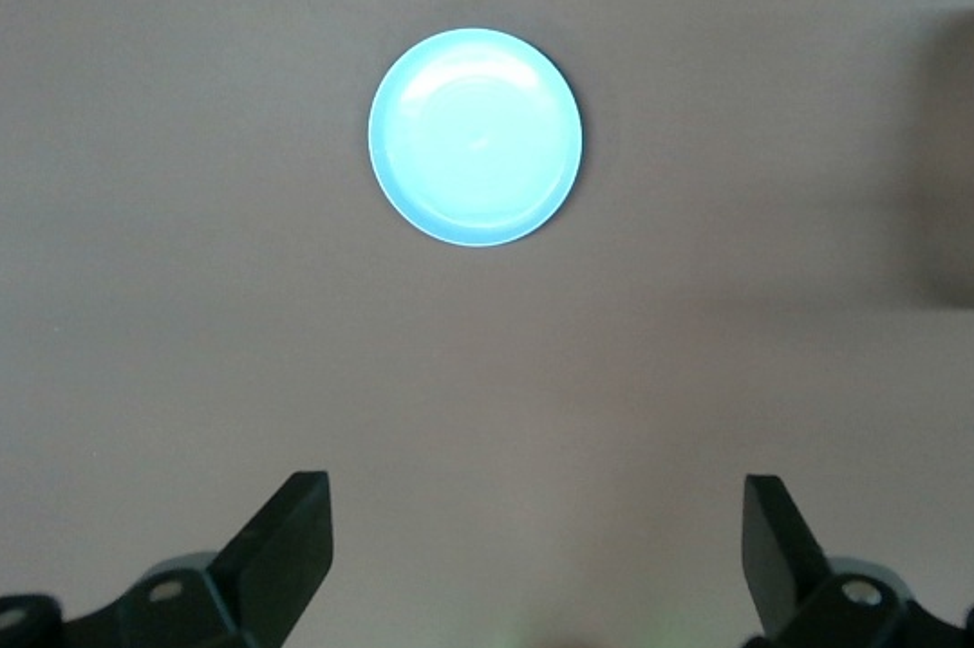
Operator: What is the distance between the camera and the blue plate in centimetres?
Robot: Around 61 cm.
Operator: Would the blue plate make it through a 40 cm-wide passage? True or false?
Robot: True.
